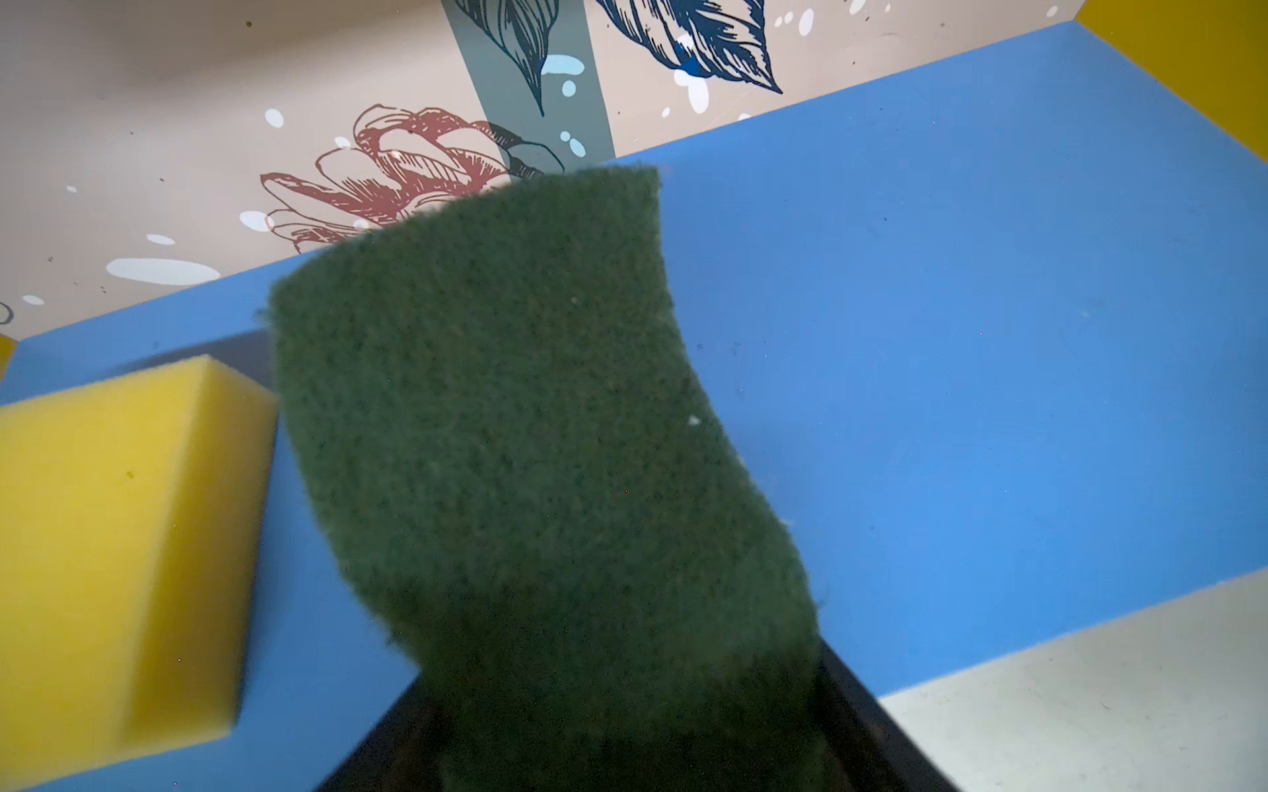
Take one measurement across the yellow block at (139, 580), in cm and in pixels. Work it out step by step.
Actual size ≈ 9.9 cm
Opposite edges: (139, 372), (139, 757)
Apparent size = 757 - 372 = 385 px
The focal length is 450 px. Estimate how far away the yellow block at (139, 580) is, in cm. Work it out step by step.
Depth = focal length * actual size / apparent size = 450 * 9.9 / 385 = 11.6 cm
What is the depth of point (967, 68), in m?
0.196
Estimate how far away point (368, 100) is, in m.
0.295
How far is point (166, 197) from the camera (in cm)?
30.9
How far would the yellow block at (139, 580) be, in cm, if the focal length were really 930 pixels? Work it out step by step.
Depth = focal length * actual size / apparent size = 930 * 9.9 / 385 = 23.9 cm
